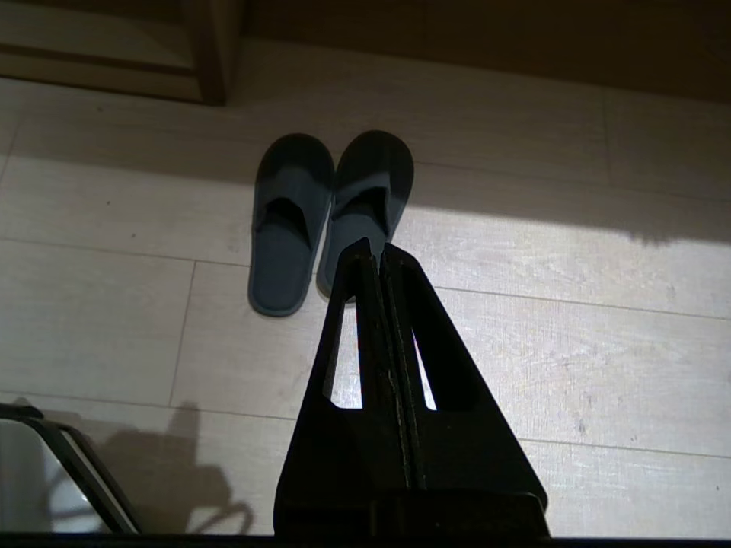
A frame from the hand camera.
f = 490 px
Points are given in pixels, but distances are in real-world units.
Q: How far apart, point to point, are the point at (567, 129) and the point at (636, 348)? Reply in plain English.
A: A string stretched from the point at (567, 129) to the point at (636, 348) would measure 35.7 centimetres.
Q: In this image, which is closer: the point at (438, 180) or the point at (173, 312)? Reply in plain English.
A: Between the point at (438, 180) and the point at (173, 312), the lens is nearest to the point at (173, 312).
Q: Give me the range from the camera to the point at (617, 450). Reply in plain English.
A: The z-distance from the camera to the point at (617, 450) is 67.1 centimetres.
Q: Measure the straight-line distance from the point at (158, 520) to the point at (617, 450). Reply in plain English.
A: As the crow flies, the point at (158, 520) to the point at (617, 450) is 59.2 centimetres.
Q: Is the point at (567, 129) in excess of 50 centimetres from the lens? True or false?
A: true
